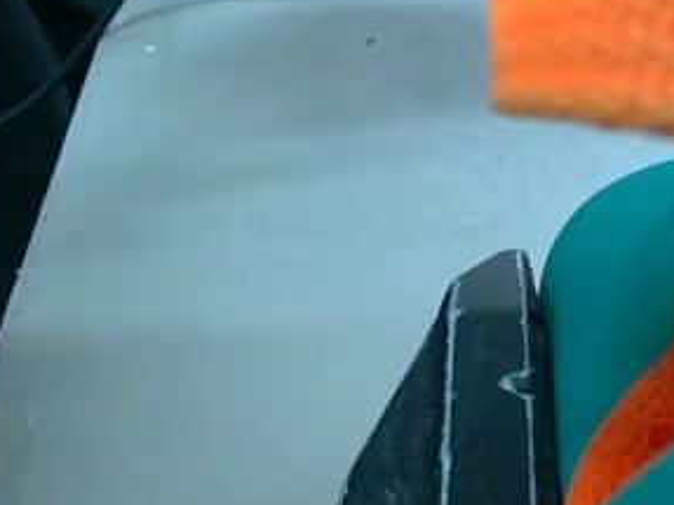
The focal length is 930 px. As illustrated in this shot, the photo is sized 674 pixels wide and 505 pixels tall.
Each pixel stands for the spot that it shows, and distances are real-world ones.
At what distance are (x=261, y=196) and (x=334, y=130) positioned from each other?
0.133 ft

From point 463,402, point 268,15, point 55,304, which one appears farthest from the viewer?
point 268,15

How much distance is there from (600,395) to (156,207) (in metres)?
0.287

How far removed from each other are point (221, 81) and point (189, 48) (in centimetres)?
2.8

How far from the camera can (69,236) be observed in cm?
33.5

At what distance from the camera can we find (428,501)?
64 millimetres

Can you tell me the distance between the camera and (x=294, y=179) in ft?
1.110

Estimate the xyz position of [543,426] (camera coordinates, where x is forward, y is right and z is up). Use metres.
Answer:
(0.066, 0.015, -0.012)

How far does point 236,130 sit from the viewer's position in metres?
0.360

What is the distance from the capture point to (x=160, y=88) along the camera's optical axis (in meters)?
0.381

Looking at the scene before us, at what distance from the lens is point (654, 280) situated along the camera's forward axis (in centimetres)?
6.7

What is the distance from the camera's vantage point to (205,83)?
0.380m

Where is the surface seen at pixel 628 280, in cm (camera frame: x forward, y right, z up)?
(7.0, 2.3, -0.2)

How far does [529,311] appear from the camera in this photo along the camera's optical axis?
0.076m

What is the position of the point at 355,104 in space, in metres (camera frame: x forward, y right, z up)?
(0.361, 0.008, 0.057)

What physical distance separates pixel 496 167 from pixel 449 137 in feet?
0.078

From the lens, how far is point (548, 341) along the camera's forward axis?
0.243ft

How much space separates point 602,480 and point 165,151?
313 mm

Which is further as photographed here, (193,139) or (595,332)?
(193,139)

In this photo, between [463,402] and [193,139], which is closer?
[463,402]

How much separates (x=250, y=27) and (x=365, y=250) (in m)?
0.139

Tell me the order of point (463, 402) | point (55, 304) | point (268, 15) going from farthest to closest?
point (268, 15) → point (55, 304) → point (463, 402)
